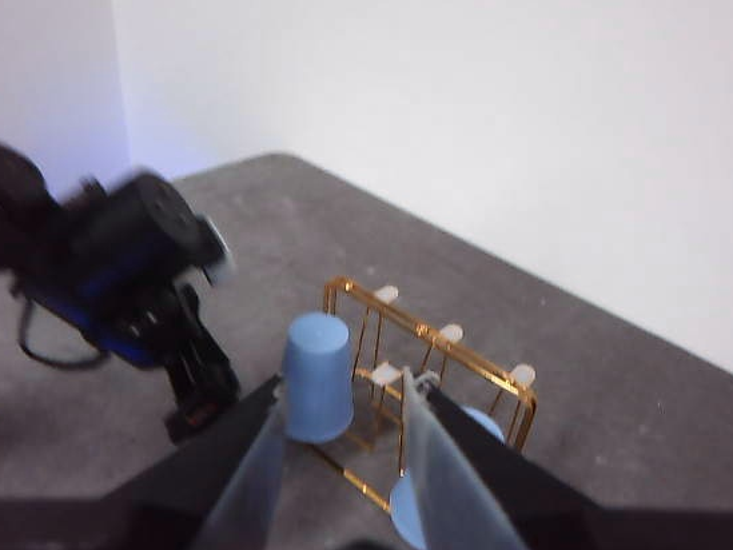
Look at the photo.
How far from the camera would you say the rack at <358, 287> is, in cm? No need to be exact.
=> Approximately 58 cm.
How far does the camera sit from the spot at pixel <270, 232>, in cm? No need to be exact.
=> Roughly 94 cm from the viewpoint.
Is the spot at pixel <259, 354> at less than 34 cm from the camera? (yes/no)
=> No.
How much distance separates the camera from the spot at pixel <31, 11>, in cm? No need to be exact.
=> It's 125 cm away.
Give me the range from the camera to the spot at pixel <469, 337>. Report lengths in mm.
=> Depth: 799 mm.
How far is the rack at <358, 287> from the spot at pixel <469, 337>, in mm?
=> Just about 270 mm.
